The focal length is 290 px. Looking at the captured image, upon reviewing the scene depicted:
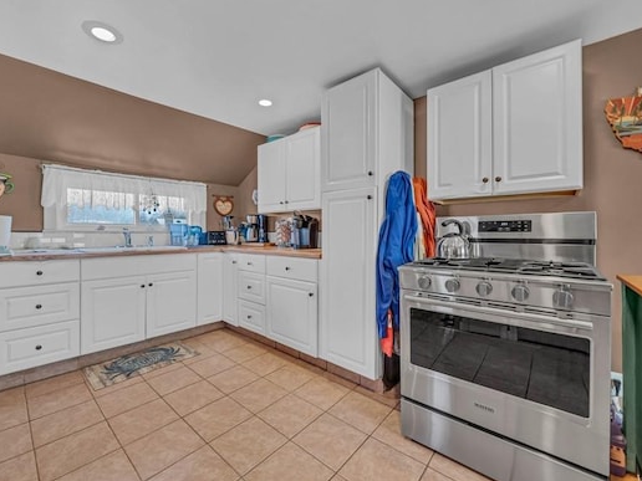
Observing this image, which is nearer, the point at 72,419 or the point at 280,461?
the point at 280,461

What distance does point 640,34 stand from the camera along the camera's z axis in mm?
1594

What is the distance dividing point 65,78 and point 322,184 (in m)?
2.13

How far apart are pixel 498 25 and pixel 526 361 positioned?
1.71m

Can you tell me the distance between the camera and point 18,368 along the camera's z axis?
1.98m

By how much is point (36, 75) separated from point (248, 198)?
229 cm

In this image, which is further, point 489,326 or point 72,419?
point 72,419

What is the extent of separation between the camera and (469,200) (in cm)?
203

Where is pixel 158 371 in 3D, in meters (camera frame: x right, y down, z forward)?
(-1.27, 1.01, 2.26)

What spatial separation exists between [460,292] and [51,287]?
276cm

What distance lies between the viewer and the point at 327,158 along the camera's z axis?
2.17 meters

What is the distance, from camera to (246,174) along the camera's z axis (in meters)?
3.90

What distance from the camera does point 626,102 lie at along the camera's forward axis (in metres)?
1.62

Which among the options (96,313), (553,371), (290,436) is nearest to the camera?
(553,371)

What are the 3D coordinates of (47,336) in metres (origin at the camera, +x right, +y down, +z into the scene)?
(-2.01, 0.70, 2.10)

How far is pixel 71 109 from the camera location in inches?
91.6

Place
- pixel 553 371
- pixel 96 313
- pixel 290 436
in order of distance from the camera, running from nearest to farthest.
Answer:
1. pixel 553 371
2. pixel 290 436
3. pixel 96 313

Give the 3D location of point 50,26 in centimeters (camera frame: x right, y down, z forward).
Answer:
(-151, -119, 153)

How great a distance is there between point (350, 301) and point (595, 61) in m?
2.06

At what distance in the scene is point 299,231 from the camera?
2732 millimetres

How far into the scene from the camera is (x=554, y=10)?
145 centimetres

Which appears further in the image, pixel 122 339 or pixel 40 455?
pixel 122 339

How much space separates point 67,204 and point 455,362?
3459mm
